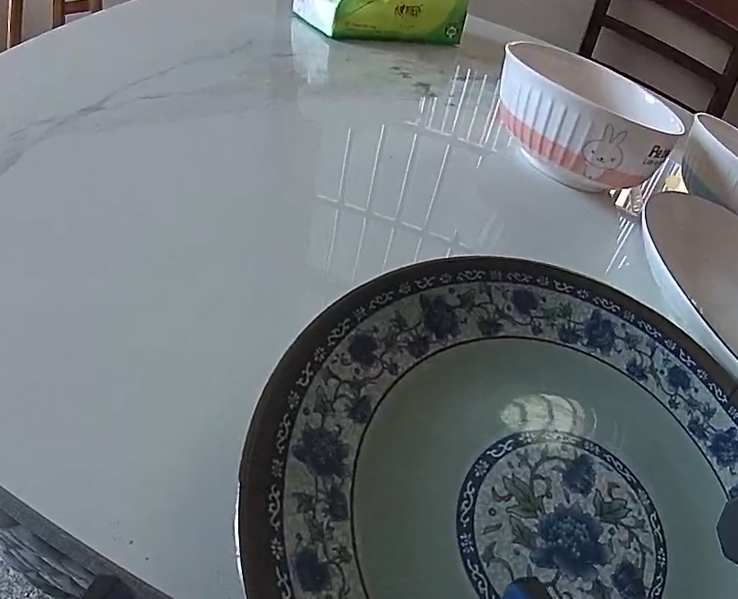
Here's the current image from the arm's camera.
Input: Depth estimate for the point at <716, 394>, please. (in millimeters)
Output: The distance between the lens and the point at <716, 394> is 182 millimeters.
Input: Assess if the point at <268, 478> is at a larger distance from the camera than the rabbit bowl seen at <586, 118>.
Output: No.
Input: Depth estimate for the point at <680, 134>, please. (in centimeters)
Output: The range from the camera to the point at <680, 134> is 26.6 centimeters.
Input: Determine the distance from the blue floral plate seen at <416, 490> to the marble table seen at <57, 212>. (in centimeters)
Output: Straight-line distance, the blue floral plate seen at <416, 490> to the marble table seen at <57, 212>: 19.4 centimeters.
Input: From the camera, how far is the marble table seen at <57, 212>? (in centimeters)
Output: In camera coordinates, the marble table seen at <57, 212> has a depth of 21.8 centimeters.
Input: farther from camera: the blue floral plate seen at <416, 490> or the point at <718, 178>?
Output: Comparing how far the blue floral plate seen at <416, 490> and the point at <718, 178> are from the camera, the farther is the point at <718, 178>.
